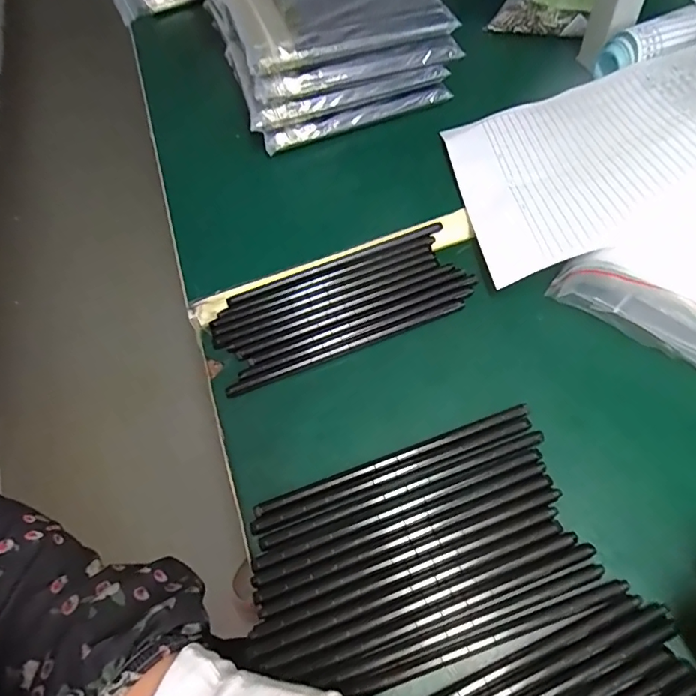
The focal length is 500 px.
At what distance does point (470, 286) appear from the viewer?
364mm

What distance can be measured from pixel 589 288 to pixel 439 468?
0.534ft

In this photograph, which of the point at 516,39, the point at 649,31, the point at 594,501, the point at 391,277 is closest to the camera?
the point at 594,501

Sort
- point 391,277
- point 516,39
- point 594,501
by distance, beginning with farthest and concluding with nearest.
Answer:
1. point 516,39
2. point 391,277
3. point 594,501

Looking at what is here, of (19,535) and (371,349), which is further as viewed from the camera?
(371,349)

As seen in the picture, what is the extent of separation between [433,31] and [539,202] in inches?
7.55

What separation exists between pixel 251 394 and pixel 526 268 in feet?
0.676

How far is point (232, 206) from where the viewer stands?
0.516 meters

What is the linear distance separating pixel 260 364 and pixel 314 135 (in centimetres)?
25.8

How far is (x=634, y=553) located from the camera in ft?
0.859

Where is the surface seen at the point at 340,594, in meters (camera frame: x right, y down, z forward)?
(-0.004, 0.129, 0.262)

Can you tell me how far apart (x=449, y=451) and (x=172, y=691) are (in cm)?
18.1

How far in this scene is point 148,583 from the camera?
0.847ft

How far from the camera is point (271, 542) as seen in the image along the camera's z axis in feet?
0.916

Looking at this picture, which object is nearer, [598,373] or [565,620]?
[565,620]

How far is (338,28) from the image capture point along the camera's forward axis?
1.415 ft

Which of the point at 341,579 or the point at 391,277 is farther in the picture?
the point at 391,277

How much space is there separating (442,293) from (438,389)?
0.079 metres

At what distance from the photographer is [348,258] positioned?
0.382 metres

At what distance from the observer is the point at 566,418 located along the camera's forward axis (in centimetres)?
31.4

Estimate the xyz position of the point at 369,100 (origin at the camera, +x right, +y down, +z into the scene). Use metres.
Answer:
(0.020, -0.235, 0.475)

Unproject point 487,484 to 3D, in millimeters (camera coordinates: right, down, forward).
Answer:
(80, 78, 286)

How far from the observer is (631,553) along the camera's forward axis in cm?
26.2
